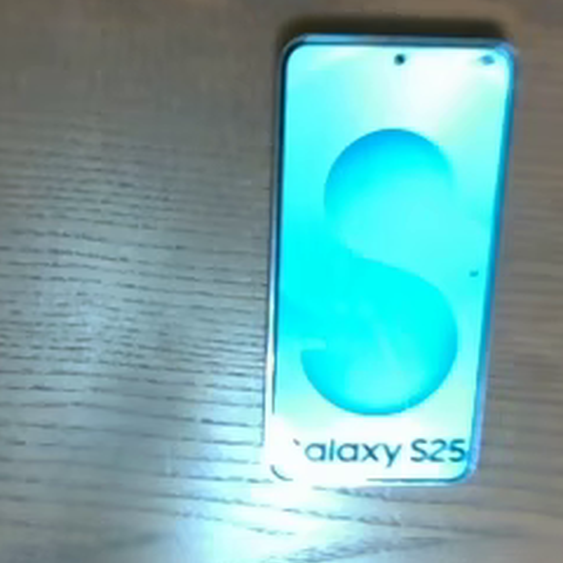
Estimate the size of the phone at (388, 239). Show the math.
True size: about 14.5 cm
Endpoints: (375, 484), (400, 37)
Size in the image = sqrt((400 - 375)^2 + (484 - 37)^2) = 448 px
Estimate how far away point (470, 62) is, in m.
0.222
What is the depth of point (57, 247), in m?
0.235
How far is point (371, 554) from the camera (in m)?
0.270
